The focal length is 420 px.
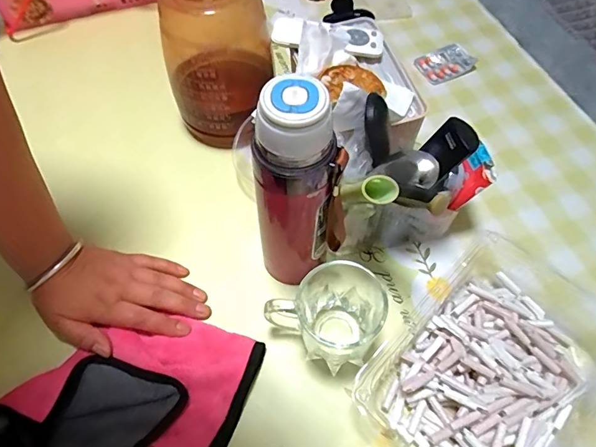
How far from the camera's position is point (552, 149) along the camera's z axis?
1.772 feet

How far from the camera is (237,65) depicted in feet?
1.552

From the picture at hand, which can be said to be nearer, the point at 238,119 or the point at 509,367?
the point at 509,367

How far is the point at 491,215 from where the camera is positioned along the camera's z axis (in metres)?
0.510

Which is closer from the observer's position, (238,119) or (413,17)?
(238,119)

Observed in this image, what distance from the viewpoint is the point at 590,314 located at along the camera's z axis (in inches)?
16.13

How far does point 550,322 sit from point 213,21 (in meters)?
0.455

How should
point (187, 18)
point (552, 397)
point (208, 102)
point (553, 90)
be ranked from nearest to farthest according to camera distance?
point (552, 397)
point (187, 18)
point (208, 102)
point (553, 90)

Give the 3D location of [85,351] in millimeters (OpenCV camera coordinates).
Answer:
(-199, 120, 394)

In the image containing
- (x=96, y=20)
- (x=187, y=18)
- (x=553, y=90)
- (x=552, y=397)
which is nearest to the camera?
(x=552, y=397)

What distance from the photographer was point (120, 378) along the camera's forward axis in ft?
1.244

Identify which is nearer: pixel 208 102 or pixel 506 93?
pixel 208 102

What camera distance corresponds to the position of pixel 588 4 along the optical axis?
37.90 inches

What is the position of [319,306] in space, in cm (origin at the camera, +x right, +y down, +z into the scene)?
(2.1, 8.4, 42.4)

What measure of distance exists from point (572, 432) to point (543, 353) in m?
0.067

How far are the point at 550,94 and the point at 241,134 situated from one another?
17.32 inches

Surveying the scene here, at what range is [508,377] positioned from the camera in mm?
376

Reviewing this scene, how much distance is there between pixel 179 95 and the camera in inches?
19.50

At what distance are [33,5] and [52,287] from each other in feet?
1.624

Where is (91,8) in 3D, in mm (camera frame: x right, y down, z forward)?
(-330, -345, 678)

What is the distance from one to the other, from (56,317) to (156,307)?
8.8cm

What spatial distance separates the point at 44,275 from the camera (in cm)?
40.8

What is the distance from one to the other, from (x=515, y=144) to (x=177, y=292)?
0.462m
